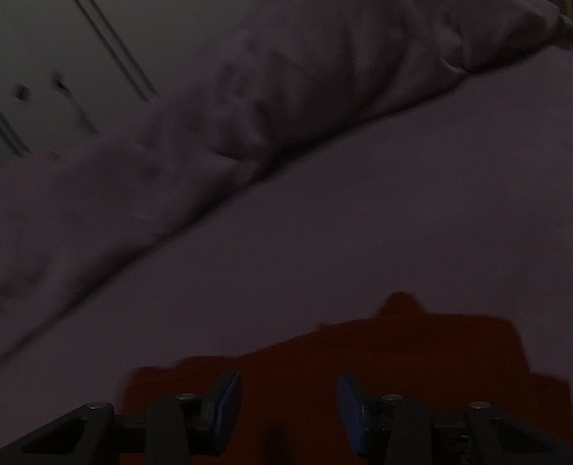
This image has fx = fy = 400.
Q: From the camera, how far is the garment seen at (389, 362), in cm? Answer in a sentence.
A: The camera is 15.6 cm from the garment seen at (389, 362).
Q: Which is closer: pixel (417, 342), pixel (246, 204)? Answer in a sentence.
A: Pixel (417, 342) is nearer the lens.
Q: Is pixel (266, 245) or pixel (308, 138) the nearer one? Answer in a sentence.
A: Pixel (266, 245) is the nearer one.
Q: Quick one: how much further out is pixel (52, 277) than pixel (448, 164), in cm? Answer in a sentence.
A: Pixel (52, 277) sits 19.3 cm further back.
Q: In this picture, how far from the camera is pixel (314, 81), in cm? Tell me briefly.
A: 42.9 cm from the camera.
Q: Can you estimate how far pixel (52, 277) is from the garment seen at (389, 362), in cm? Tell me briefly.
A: About 53.3 cm apart.
